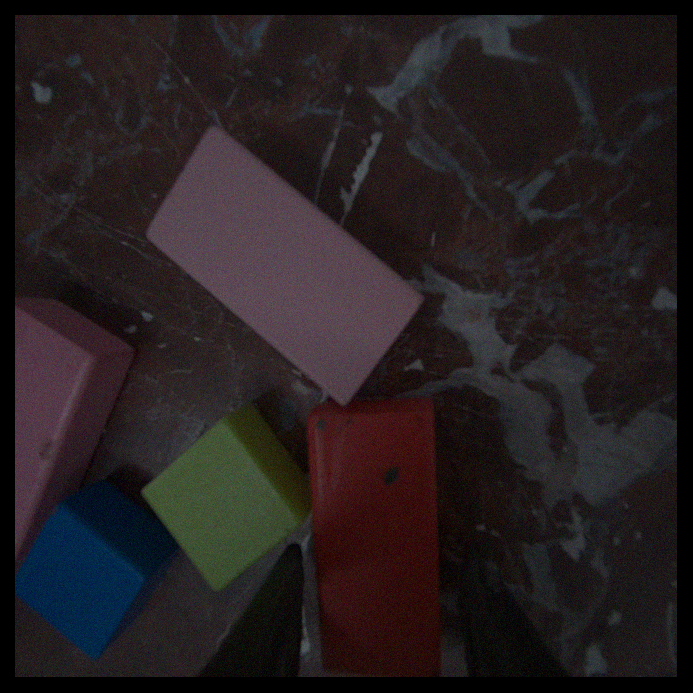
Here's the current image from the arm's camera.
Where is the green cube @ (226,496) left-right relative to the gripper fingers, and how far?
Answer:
3.5 centimetres to the left
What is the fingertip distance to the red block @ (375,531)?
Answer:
1.6 centimetres
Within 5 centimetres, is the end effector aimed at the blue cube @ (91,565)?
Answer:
no
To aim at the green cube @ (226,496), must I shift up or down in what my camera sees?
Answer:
up
